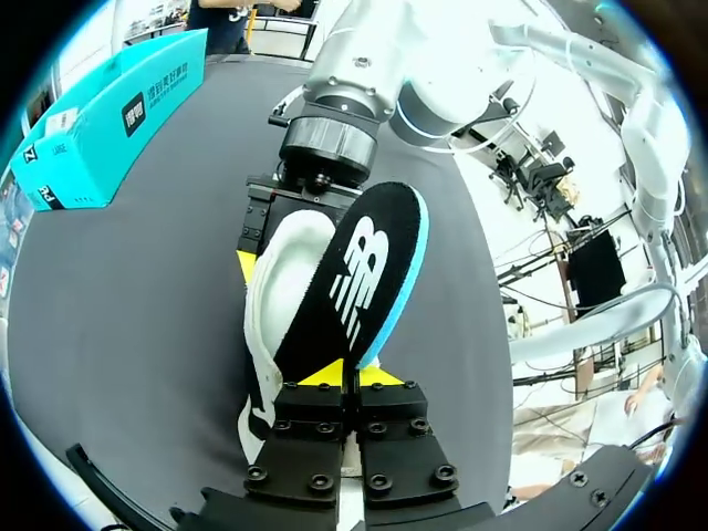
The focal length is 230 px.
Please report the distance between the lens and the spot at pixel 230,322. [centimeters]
21.4
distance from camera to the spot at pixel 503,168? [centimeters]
250.3
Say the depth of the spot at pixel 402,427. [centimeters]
6.7
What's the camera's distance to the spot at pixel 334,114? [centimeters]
16.4
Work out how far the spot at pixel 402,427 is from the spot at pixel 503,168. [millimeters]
3519
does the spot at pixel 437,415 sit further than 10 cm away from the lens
Yes
